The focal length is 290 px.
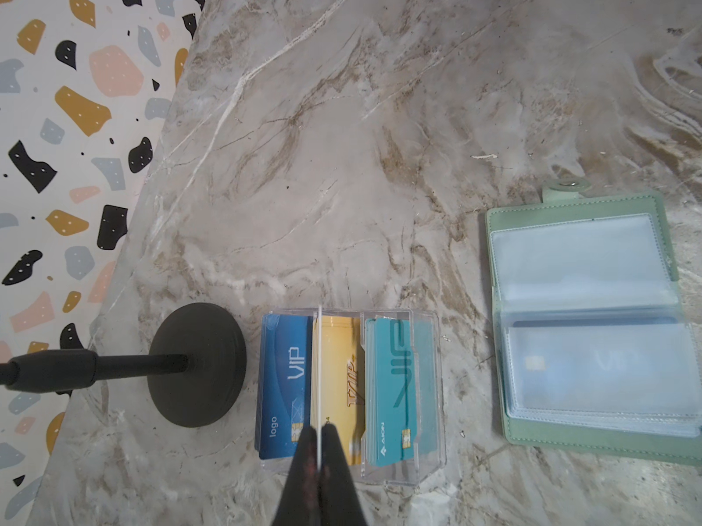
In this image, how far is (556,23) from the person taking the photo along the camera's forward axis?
275mm

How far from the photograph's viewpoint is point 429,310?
0.243 metres

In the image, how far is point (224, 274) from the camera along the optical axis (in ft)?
0.992

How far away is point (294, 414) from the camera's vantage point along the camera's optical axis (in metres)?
0.197

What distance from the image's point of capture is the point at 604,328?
20.7cm

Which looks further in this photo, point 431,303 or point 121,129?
point 121,129

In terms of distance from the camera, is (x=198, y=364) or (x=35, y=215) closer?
(x=198, y=364)

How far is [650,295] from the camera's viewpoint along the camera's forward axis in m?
0.209

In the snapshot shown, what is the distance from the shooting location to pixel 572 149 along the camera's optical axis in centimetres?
24.9

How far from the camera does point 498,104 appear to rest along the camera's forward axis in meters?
0.271

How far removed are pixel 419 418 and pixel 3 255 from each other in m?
0.421

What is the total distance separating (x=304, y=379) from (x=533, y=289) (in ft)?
0.562

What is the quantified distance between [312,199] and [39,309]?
0.334m

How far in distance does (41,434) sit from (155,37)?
49.4cm

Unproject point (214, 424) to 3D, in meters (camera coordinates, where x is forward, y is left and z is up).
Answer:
(0.268, 0.132, -0.146)

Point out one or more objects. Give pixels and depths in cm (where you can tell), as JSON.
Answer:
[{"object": "smooth marble-patterned tabletop", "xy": [357, 159], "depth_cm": 29.3}, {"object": "clear plastic stand", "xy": [394, 474]}, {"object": "matt card holder", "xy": [598, 327], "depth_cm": 20.7}]

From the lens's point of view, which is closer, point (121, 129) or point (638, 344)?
point (638, 344)

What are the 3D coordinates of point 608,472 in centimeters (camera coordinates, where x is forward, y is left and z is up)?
(19.9, -15.8, -12.2)
